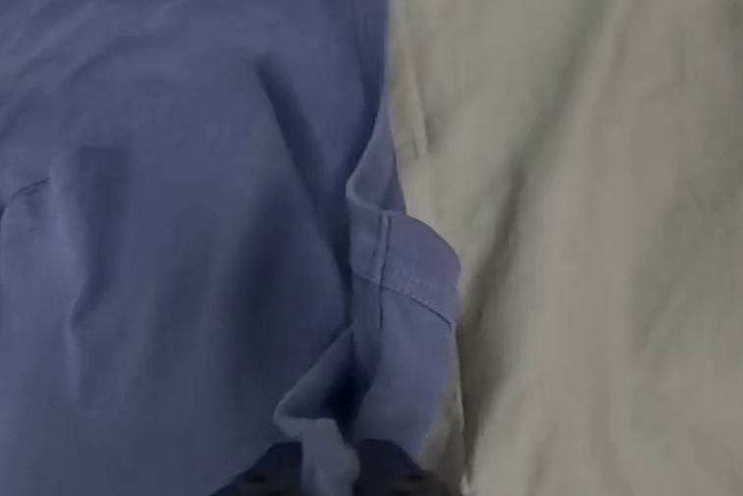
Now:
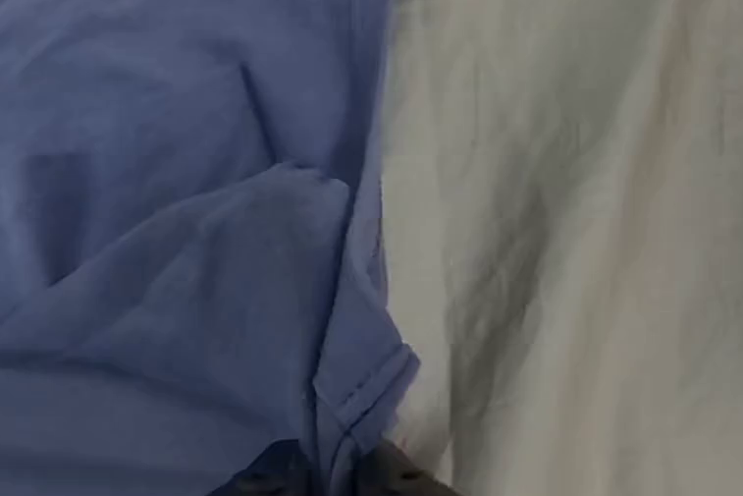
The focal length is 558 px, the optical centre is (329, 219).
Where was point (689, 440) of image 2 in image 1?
[684, 331]
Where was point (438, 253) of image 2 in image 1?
[438, 194]
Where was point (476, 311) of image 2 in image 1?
[476, 237]
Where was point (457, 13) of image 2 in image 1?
[440, 4]
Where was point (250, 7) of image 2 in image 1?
[263, 19]
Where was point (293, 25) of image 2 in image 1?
[301, 29]
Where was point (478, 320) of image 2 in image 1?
[478, 244]
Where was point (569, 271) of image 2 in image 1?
[553, 195]
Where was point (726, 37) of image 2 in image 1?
out of view
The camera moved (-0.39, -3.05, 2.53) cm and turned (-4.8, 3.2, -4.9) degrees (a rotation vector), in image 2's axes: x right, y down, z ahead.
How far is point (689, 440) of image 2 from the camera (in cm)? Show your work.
In image 1: (684, 331)
Lens distortion: too large to triangulate
Estimated depth ≈ 12.2 cm
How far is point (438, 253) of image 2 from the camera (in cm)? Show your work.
In image 1: (438, 194)
Lens distortion: small
Corrected for the turn = (438, 194) rotated by (4.8, -3.2, 4.9) degrees = (410, 155)
Shift in y = 155 - 253 = -98 px
Pixels from centre = 155 - 219 = -64 px
Depth = (focal length * move down - pixels from centre * move ahead) / shift = (558 * (-3.05) - (-64) * 2.53) / (-98) = (-1701.9 - (-161.92)) / (-98) = -1539.98 / (-98) = 15.7 cm
